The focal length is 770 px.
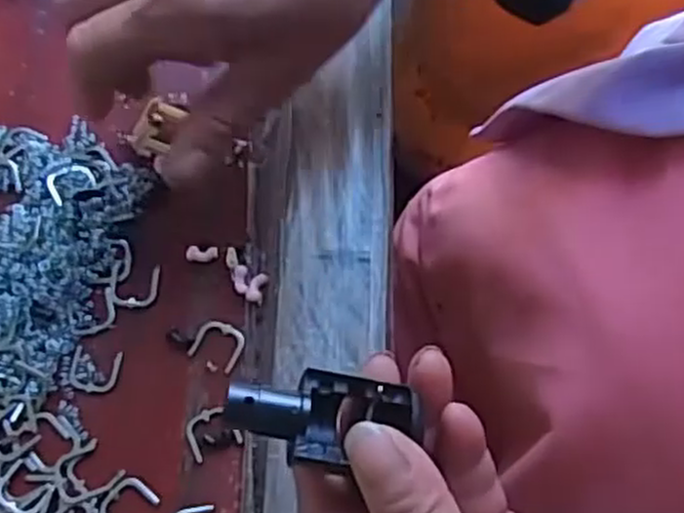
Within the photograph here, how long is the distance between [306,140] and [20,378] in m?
0.14

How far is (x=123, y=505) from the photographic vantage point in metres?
0.28

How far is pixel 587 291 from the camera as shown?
295 mm

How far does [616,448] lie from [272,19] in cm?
19.1

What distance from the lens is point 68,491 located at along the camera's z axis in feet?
0.92

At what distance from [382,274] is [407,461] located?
4.03 inches

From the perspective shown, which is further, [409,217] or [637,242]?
[409,217]

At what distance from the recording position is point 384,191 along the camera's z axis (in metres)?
0.30

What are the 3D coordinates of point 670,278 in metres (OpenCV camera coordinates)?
(0.115, 0.008, 0.271)

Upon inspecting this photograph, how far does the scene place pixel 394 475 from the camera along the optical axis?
192 millimetres

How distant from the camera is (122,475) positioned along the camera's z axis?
0.927ft

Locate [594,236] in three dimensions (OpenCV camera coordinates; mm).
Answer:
(97, -8, 298)

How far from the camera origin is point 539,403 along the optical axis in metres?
0.31

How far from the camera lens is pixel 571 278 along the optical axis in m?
0.30

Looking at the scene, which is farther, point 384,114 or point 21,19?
point 21,19

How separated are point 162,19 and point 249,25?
0.087ft

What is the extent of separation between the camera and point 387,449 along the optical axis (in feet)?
0.63

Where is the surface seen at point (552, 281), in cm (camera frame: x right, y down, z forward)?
(8.4, 1.0, 30.9)

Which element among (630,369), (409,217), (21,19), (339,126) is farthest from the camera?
(409,217)

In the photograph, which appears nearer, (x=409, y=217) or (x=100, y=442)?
(x=100, y=442)

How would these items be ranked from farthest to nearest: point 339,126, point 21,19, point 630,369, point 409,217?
point 409,217 > point 21,19 > point 339,126 > point 630,369
